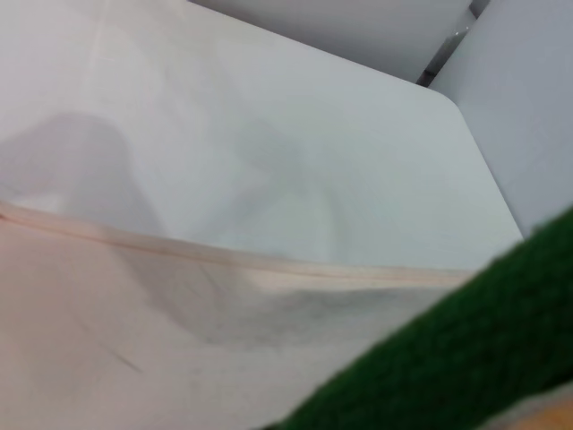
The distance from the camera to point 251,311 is 30.9 centimeters.
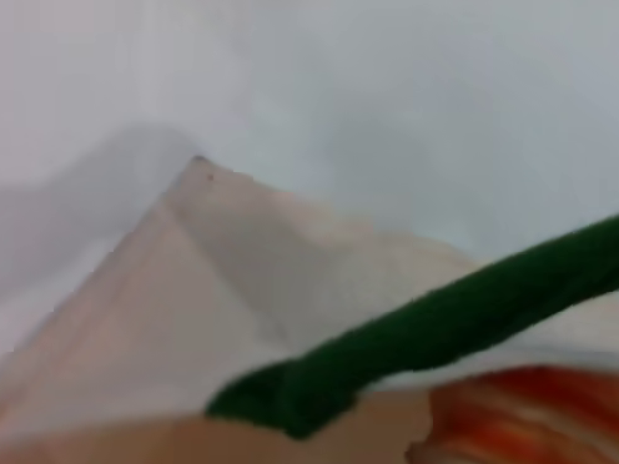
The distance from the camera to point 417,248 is 41.0 centimeters.
